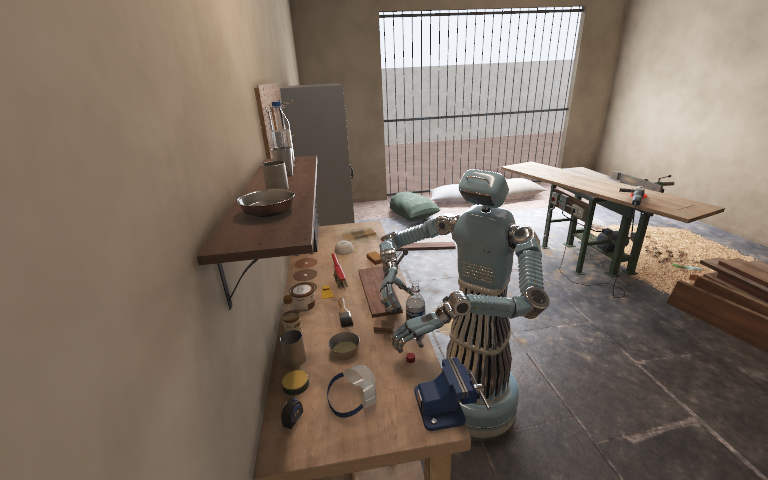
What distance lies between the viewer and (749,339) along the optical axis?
258.1 centimetres

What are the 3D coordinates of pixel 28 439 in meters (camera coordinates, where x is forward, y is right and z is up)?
(0.334, -0.327, -0.183)

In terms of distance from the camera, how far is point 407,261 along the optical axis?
12.929 ft

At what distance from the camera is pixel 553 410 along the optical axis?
2155 millimetres

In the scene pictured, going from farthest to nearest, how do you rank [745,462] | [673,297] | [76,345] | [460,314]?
1. [673,297]
2. [745,462]
3. [460,314]
4. [76,345]

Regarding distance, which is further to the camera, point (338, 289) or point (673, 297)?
point (673, 297)

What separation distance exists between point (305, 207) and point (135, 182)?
18.95 inches

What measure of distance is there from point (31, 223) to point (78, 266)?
7.5 cm

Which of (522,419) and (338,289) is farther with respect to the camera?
(522,419)

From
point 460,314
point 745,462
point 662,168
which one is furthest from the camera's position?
point 662,168

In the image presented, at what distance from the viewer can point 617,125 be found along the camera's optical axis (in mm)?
5690

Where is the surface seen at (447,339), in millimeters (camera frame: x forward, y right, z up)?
(2767, 484, -758)

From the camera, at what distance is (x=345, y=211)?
9.950ft

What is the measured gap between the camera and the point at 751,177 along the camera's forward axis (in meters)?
3.948

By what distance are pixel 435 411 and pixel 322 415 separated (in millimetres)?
358

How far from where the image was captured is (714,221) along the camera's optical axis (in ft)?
14.381

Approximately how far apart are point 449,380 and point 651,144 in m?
5.669

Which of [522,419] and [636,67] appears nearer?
[522,419]

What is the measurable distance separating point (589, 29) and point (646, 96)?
4.210ft

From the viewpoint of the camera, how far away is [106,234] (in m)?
0.478

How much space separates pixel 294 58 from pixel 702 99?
496.8 centimetres

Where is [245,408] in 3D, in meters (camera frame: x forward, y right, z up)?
(0.996, -0.380, -0.462)

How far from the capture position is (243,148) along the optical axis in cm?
129.6
